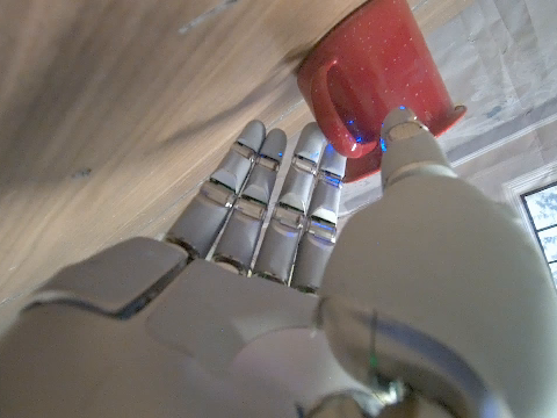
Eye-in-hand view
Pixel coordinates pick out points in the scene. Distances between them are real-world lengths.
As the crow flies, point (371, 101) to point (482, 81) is 40.6 centimetres.
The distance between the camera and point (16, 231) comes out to 13.9 centimetres.
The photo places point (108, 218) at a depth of 23.0 centimetres.
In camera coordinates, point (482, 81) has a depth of 41.5 centimetres.
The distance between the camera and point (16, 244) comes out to 15.5 centimetres.
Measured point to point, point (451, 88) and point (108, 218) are 52.3 centimetres apart.
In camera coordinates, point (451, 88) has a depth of 43.3 centimetres.
